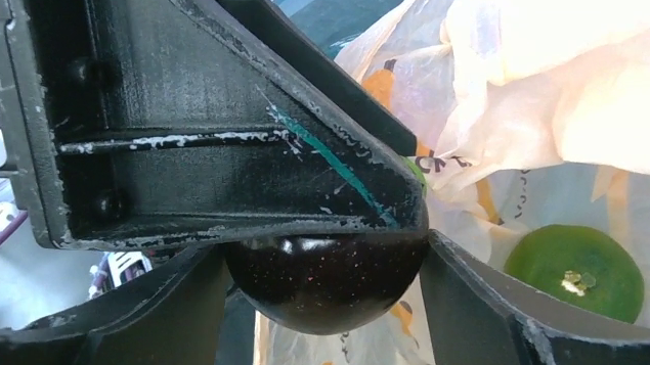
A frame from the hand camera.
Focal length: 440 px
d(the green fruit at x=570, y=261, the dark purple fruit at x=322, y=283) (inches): 8
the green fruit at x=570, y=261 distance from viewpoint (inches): 10
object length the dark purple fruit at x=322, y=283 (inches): 2
